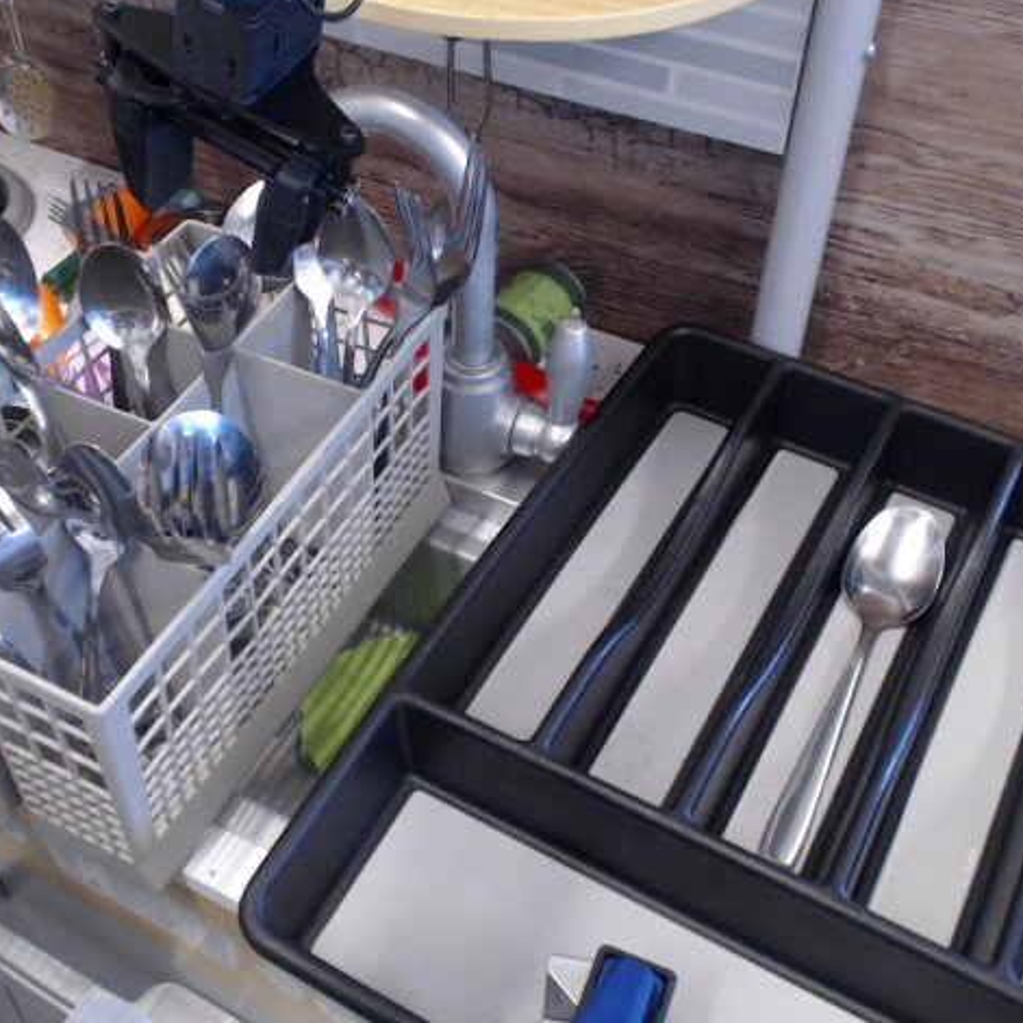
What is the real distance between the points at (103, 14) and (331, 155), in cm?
8.8
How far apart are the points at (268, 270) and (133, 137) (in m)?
0.063
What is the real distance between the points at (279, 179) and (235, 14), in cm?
5.4
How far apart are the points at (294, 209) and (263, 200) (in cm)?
1.2
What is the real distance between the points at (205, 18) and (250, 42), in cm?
1.6
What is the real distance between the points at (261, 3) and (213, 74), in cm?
3.6
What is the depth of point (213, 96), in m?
0.420
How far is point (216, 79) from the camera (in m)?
0.416
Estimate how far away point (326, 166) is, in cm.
43.8
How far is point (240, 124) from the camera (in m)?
0.442
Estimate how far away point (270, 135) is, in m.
0.442
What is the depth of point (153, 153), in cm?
46.0
